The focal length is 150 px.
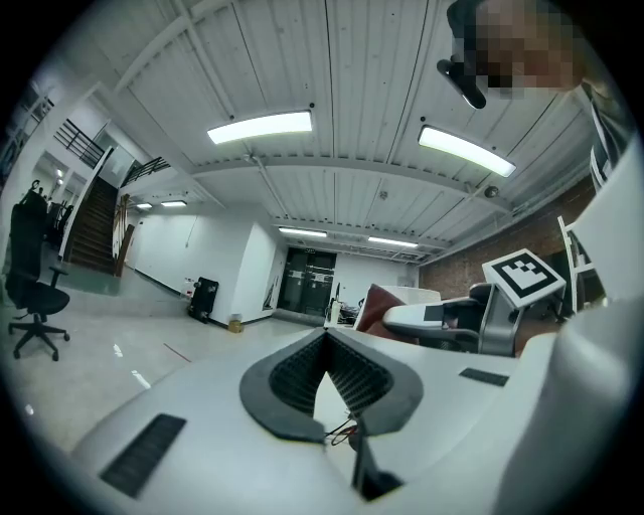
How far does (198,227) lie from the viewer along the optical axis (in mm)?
3180

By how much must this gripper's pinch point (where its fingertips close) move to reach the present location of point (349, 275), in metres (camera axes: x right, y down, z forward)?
(0.929, 0.597, 5.018)

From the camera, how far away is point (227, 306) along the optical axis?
267.2cm

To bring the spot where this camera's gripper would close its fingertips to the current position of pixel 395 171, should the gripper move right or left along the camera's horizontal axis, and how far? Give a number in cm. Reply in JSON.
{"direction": "right", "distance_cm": 98.7}

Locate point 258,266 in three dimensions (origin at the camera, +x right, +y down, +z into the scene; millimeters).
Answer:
(-1570, 242, 3545)

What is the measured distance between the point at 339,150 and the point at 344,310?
212.3 cm

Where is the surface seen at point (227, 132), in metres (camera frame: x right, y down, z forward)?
(-0.988, -1.302, 1.171)

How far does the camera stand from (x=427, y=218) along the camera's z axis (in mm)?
2799

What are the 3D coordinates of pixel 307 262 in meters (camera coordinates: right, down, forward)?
(-0.531, 0.208, 5.369)

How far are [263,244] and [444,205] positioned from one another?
4034 millimetres

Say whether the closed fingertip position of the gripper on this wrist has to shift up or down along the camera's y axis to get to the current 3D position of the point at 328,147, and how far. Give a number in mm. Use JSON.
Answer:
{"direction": "up", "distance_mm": 1495}

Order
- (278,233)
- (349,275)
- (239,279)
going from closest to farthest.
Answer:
(239,279) < (278,233) < (349,275)

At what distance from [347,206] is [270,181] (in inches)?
62.44

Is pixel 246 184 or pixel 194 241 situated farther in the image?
pixel 194 241

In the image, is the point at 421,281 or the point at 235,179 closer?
the point at 235,179

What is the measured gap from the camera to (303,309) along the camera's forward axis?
5.00 meters

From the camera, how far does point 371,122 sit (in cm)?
132.2

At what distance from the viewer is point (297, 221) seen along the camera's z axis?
3865 mm

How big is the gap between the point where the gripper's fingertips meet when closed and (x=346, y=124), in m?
2.05

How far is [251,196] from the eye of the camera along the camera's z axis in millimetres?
3072

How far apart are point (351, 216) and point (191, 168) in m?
3.50

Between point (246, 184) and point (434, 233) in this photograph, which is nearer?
point (246, 184)

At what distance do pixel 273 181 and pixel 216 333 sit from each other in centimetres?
294.7

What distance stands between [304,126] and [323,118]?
0.47 meters

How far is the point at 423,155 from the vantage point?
5.060ft

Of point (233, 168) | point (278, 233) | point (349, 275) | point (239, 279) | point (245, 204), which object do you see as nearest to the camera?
point (233, 168)

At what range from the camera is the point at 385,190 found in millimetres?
2353
